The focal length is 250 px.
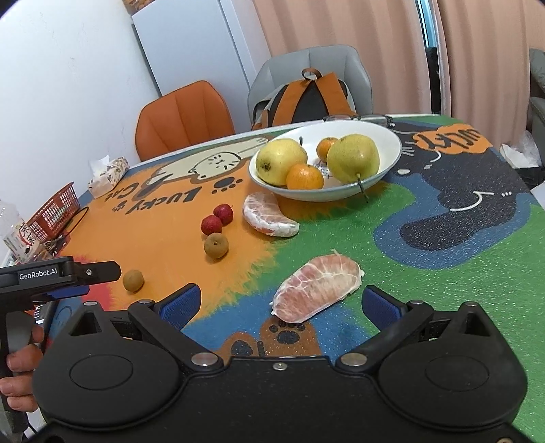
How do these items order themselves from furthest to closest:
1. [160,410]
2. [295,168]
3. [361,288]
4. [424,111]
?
1. [424,111]
2. [295,168]
3. [361,288]
4. [160,410]

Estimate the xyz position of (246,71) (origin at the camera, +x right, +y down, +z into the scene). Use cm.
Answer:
(-15.3, -70.8, 101.7)

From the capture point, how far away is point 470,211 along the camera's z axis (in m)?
0.222

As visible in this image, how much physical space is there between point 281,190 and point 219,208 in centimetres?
8.8

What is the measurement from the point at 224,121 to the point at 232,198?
0.829 meters

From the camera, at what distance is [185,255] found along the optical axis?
0.295 metres

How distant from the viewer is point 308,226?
0.276 metres

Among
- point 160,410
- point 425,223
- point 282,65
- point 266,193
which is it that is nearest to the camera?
point 160,410

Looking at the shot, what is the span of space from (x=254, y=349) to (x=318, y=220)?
15.4 centimetres

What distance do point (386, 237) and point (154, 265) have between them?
27.6 centimetres

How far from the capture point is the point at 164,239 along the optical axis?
0.335m

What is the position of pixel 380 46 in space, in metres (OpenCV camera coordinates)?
(0.594, -1.045, 1.138)

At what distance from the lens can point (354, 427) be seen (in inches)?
1.39

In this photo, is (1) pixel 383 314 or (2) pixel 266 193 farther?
(2) pixel 266 193

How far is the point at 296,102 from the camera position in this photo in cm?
75.2

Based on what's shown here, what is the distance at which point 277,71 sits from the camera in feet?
2.764

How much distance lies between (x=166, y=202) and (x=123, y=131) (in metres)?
0.841

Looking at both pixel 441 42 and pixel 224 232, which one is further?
pixel 441 42

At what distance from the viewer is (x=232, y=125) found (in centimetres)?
107.8

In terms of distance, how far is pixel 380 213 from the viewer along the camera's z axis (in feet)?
0.859

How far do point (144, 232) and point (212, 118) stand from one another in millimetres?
860

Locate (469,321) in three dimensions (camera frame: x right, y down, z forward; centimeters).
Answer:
(7.1, 3.7, 7.1)

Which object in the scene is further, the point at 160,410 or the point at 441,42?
the point at 441,42
